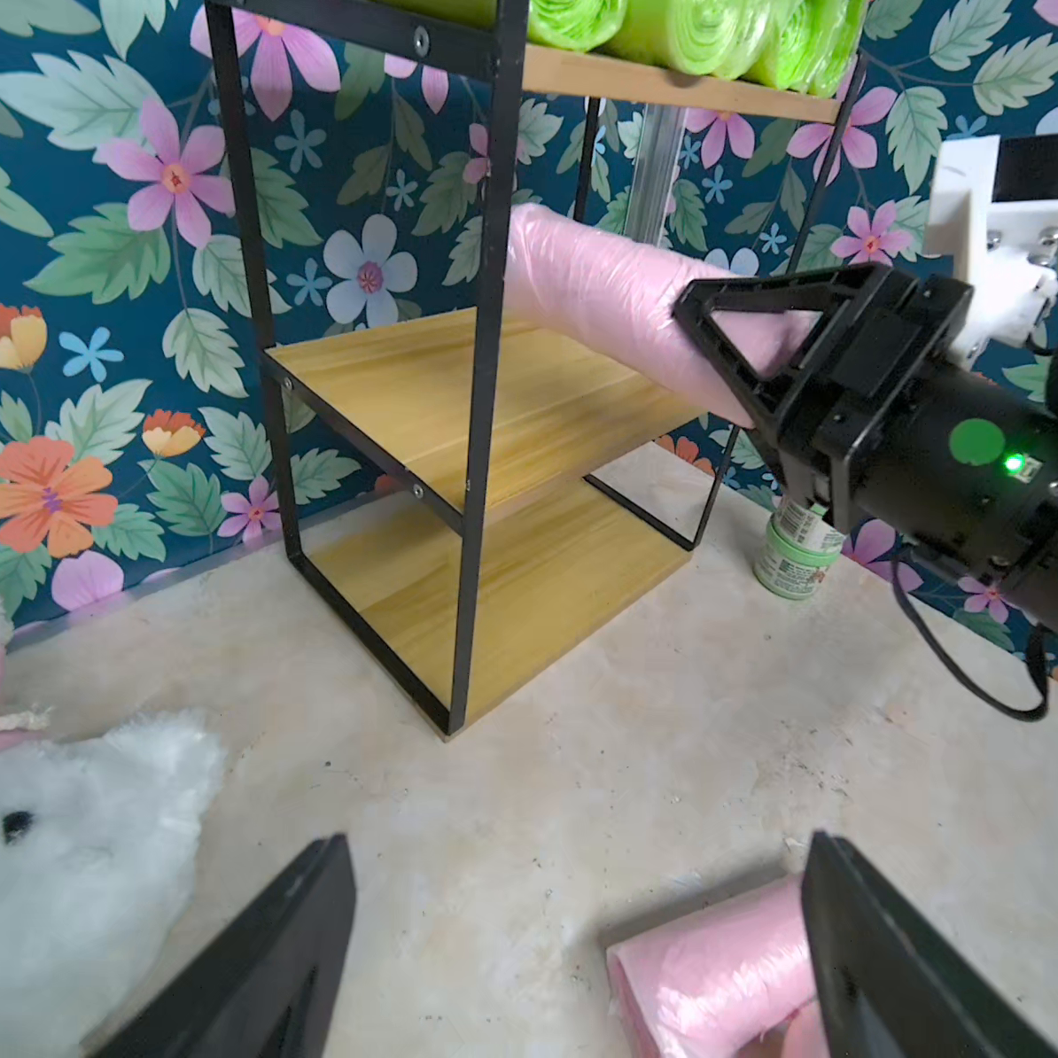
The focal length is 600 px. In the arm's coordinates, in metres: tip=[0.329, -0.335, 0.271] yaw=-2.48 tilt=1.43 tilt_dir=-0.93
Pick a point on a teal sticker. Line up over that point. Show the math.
Teal sticker: at (975, 439)
Spot straight below the gripper: below the picture
Error right in the picture ≈ 0.106 m
Error up in the picture ≈ 0.104 m
Picture right, in the arm's axes = (cos(yaw), sin(yaw)) = (cos(-2.48), sin(-2.48)) = (-0.789, -0.614)
Picture up, in the arm's axes = (-sin(yaw), cos(yaw)) = (0.614, -0.789)
Move = error right · picture right + error up · picture up = 0.106 · (-0.789, -0.614) + 0.104 · (0.614, -0.789) = (-0.020, -0.147) m
Goal = tip + move = (0.329, -0.335) + (-0.020, -0.147) = (0.309, -0.482) m
Length of the move = √((-0.020)² + (-0.147)²) = 0.148 m
Lined up already (within 0.02 m)? 0.148 ≥ 0.02, so no
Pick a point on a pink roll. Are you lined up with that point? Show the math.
Pink roll: at (596, 284)
Spot straight below the gripper: below the picture
Error right in the picture ≈ -0.002 m
Error up in the picture ≈ 0.201 m
Picture right, in the arm's axes = (cos(yaw), sin(yaw)) = (cos(-2.48), sin(-2.48)) = (-0.789, -0.614)
Picture up, in the arm's axes = (-sin(yaw), cos(yaw)) = (0.614, -0.789)
Move = error right · picture right + error up · picture up = -0.002 · (-0.789, -0.614) + 0.201 · (0.614, -0.789) = (0.125, -0.157) m
Goal = tip + move = (0.329, -0.335) + (0.125, -0.157) = (0.454, -0.492) m
Length of the move = √(0.125² + (-0.157)²) = 0.201 m
Lined up (within 0.02 m)? 0.201 ≥ 0.02, so no
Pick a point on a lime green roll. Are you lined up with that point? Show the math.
Lime green roll: at (680, 33)
Spot straight below the gripper: below the picture
Error right in the picture ≈ 0.018 m
Error up in the picture ≈ 0.242 m
Picture right, in the arm's axes = (cos(yaw), sin(yaw)) = (cos(-2.48), sin(-2.48)) = (-0.789, -0.614)
Picture up, in the arm's axes = (-sin(yaw), cos(yaw)) = (0.614, -0.789)
Move = error right · picture right + error up · picture up = 0.018 · (-0.789, -0.614) + 0.242 · (0.614, -0.789) = (0.134, -0.202) m
Goal = tip + move = (0.329, -0.335) + (0.134, -0.202) = (0.463, -0.537) m
Length of the move = √(0.134² + (-0.202)²) = 0.242 m
Lined up (within 0.02 m)? 0.242 ≥ 0.02, so no
